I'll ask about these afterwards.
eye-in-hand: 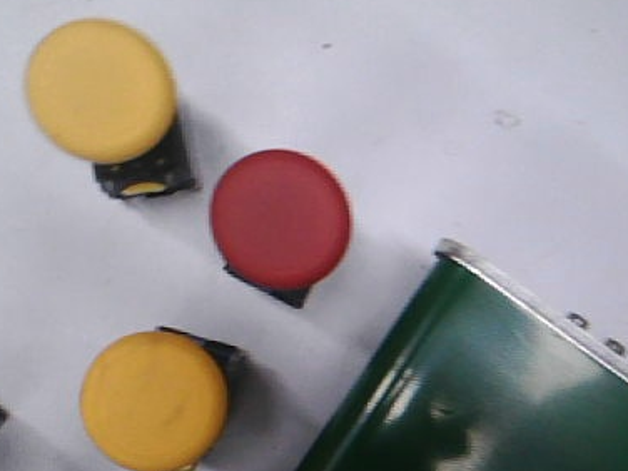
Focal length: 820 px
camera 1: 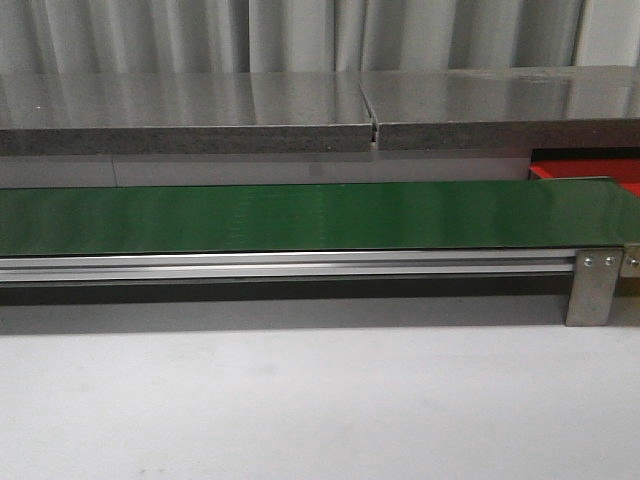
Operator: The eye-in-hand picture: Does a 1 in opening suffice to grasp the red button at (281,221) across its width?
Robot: no
